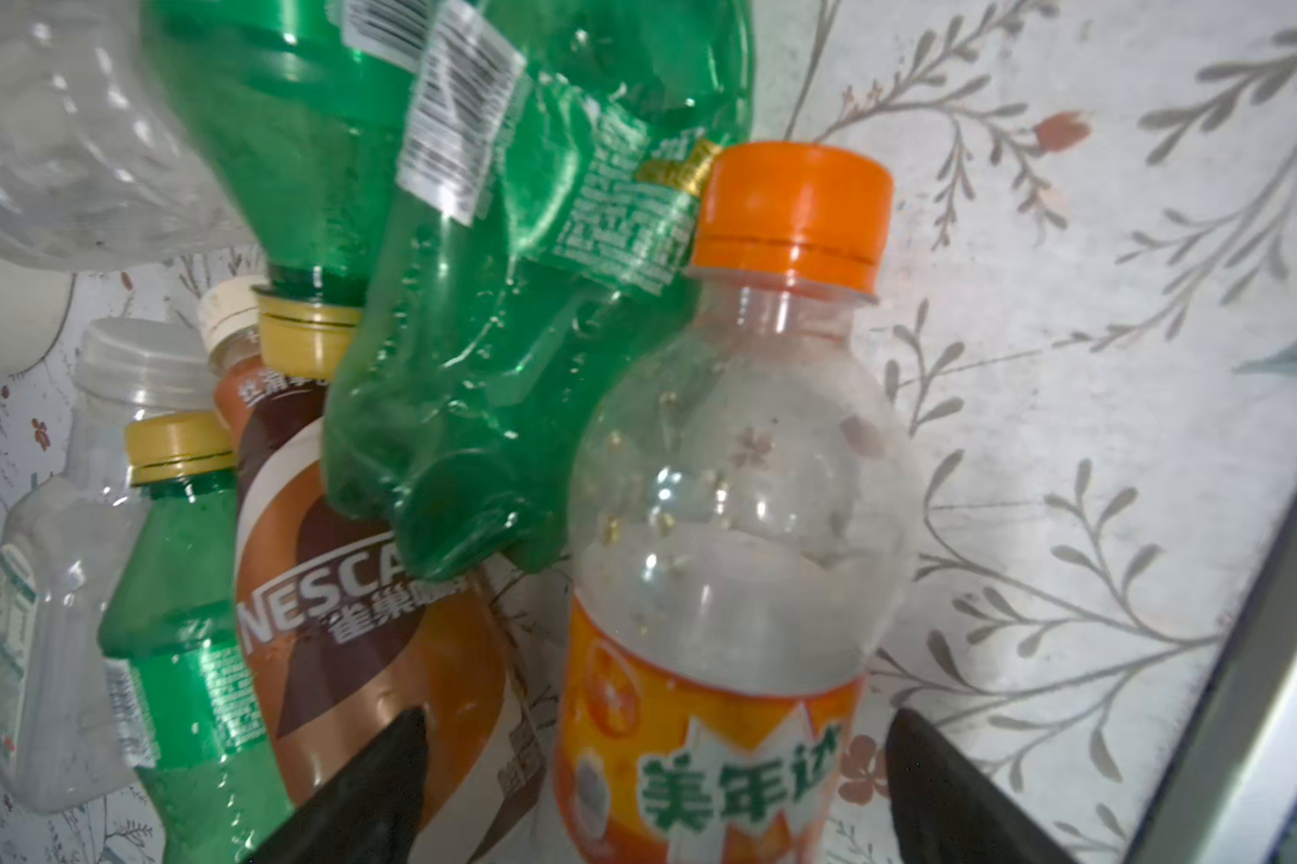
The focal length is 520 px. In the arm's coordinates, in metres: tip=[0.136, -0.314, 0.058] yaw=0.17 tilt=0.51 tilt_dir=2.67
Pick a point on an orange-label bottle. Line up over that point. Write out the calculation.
Orange-label bottle: pixel (696, 773)
Where the gripper would land: (649, 745)
Gap right in the image ≈ 0.014 m
Gap up in the image ≈ 0.008 m (as if seen from straight overhead; perspective puts the point's pixel below the landing spot)
Image right, in the arm's axes = (cos(yaw), sin(yaw)) = (cos(0.17), sin(0.17)) = (0.986, 0.169)
Image up, in the arm's axes = (-sin(yaw), cos(yaw)) = (-0.169, 0.986)
Move = gap right × image right + gap up × image up = 0.014 × (0.986, 0.169) + 0.008 × (-0.169, 0.986) = (0.012, 0.010) m
Goal = tip + move = (0.136, -0.314) + (0.012, 0.010) = (0.148, -0.304) m
Distance to move = √(0.012² + 0.010²) = 0.016 m
Lined up to begin with (within 0.02 m)? 0.016 < 0.02, so yes
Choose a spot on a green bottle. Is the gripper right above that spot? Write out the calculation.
Green bottle: pixel (189, 725)
Where the gripper would land: (649, 745)
Gap right in the image ≈ -0.138 m
Gap up in the image ≈ -0.031 m (as if seen from straight overhead; perspective puts the point's pixel above the landing spot)
Image right, in the arm's axes = (cos(yaw), sin(yaw)) = (cos(0.17), sin(0.17)) = (0.986, 0.169)
Image up, in the arm's axes = (-sin(yaw), cos(yaw)) = (-0.169, 0.986)
Move = gap right × image right + gap up × image up = -0.138 × (0.986, 0.169) + (-0.031) × (-0.169, 0.986) = (-0.131, -0.054) m
Goal = tip + move = (0.136, -0.314) + (-0.131, -0.054) = (0.005, -0.368) m
Distance to move = √((-0.131)² + (-0.054)²) = 0.142 m
Lined up (within 0.02 m)? 0.142 ≥ 0.02, so no
